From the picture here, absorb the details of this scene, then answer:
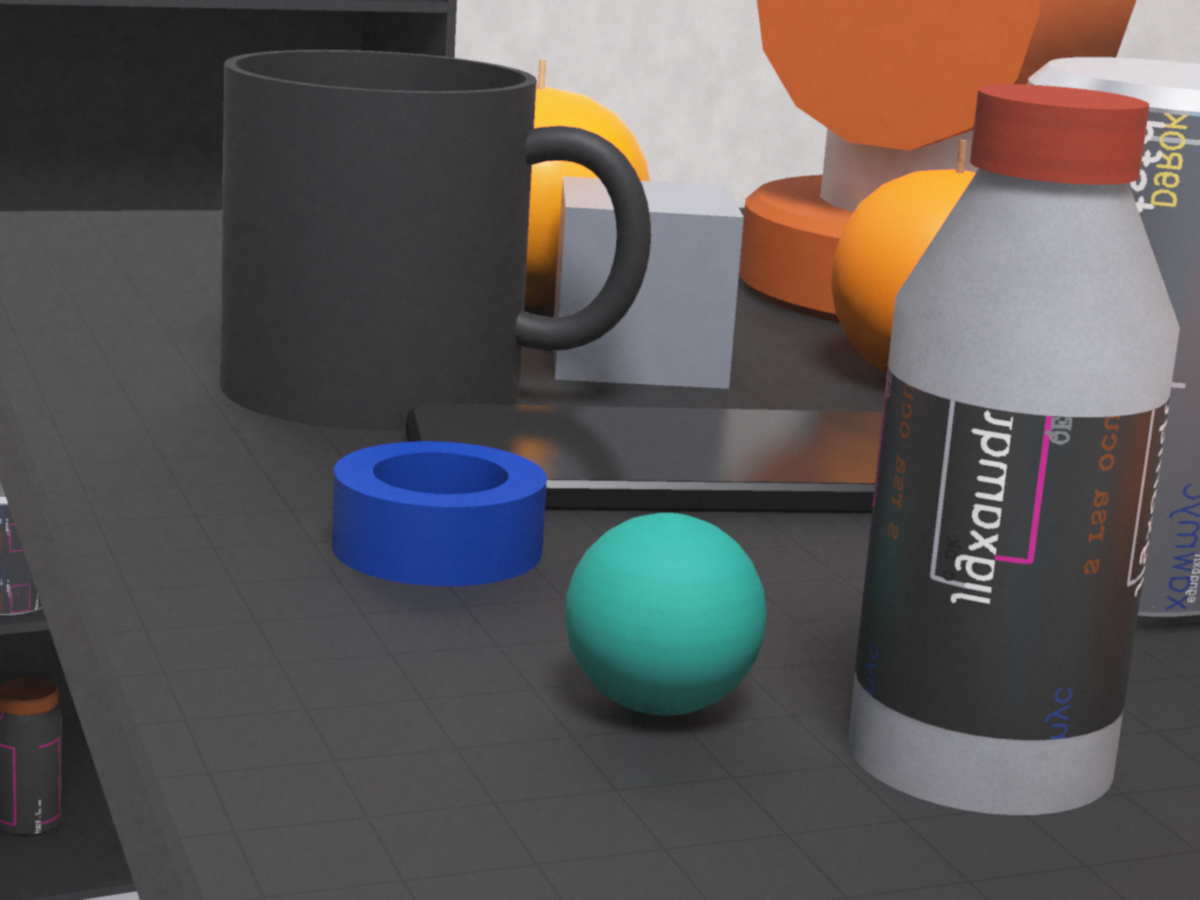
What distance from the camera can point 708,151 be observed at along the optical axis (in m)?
3.284

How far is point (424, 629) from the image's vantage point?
460mm

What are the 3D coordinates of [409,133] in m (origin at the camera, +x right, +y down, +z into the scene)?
(-0.051, -0.085, 0.576)

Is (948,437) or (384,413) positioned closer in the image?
(948,437)

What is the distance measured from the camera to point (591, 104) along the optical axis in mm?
736

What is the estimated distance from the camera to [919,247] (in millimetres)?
648

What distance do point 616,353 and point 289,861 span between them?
325mm

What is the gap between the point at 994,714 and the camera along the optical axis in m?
0.387

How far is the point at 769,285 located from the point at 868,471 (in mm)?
225

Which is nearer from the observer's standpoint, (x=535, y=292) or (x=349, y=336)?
(x=349, y=336)

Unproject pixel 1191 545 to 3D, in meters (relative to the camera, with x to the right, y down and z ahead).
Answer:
(0.133, 0.021, 0.482)

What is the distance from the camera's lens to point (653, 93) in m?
3.216

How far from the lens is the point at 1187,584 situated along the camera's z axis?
48.5 centimetres

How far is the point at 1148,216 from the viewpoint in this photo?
46.0cm

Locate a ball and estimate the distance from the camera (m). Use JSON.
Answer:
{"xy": [665, 614], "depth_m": 0.403}

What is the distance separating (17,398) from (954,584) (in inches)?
12.68

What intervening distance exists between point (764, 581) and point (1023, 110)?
165 mm

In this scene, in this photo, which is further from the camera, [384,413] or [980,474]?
[384,413]
